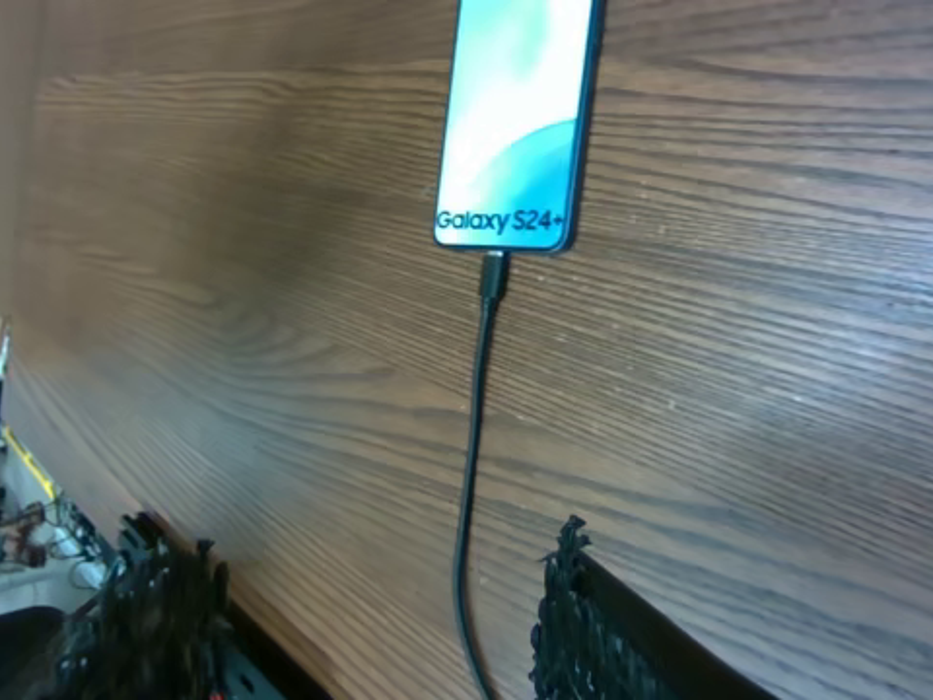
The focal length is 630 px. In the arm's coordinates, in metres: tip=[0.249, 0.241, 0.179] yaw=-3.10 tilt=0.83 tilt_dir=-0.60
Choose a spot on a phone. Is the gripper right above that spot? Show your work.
Phone: pixel (527, 39)
Where the gripper would land: (717, 453)
Gap right in the picture ≈ -0.075 m
Gap up in the picture ≈ 0.180 m
Picture right, in the arm's axes = (cos(yaw), sin(yaw)) = (cos(-3.10), sin(-3.10)) = (-0.999, -0.042)
Picture up, in the arm's axes = (-sin(yaw), cos(yaw)) = (0.042, -0.999)
Move = gap right × picture right + gap up × picture up = -0.075 × (-0.999, -0.042) + 0.180 × (0.042, -0.999) = (0.082, -0.177) m
New position = tip + move = (0.249, 0.241) + (0.082, -0.177) = (0.331, 0.064) m
Length of the move = √(0.082² + (-0.177)²) = 0.195 m
Lined up (within 0.02 m)? 0.195 ≥ 0.02, so no
